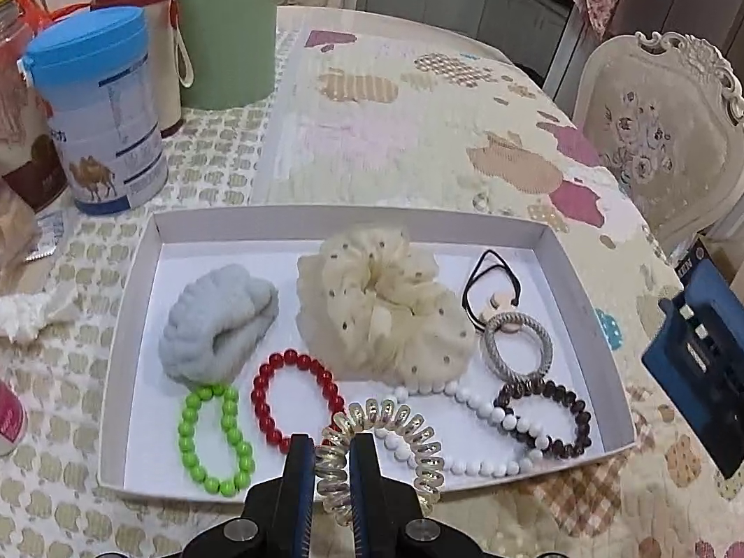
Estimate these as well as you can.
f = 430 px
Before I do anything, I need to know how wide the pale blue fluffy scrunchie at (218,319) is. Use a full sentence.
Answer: Edge to edge, the pale blue fluffy scrunchie at (218,319) spans 2.2 in.
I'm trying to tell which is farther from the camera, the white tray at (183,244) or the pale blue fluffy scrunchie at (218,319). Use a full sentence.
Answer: In terms of distance to the camera, between the white tray at (183,244) and the pale blue fluffy scrunchie at (218,319) the larger belongs to the white tray.
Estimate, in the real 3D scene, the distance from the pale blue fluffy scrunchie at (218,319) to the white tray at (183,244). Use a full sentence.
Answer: A string stretched from the pale blue fluffy scrunchie at (218,319) to the white tray at (183,244) would measure 4.7 in.
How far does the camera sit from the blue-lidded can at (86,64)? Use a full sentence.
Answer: The z-distance from the camera to the blue-lidded can at (86,64) is 8.8 in.
